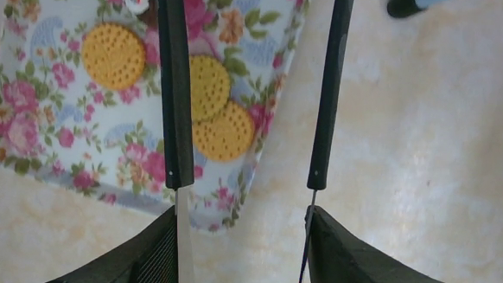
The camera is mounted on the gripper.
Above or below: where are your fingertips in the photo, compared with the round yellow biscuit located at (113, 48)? below
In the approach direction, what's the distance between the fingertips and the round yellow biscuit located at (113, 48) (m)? 0.163 m
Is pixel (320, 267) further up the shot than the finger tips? no
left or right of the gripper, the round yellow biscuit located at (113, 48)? left
